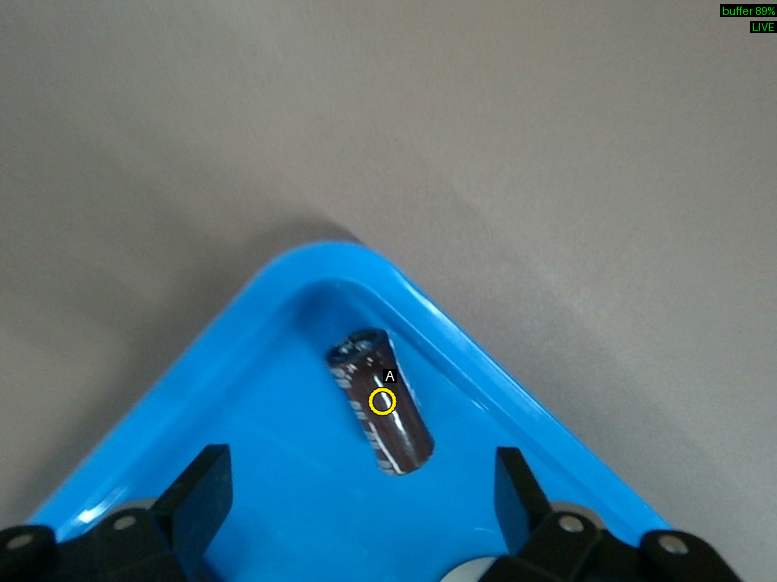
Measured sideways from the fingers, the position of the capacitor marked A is 6 mm right.
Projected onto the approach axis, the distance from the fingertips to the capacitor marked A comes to 38 mm.
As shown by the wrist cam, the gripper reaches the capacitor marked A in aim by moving up.
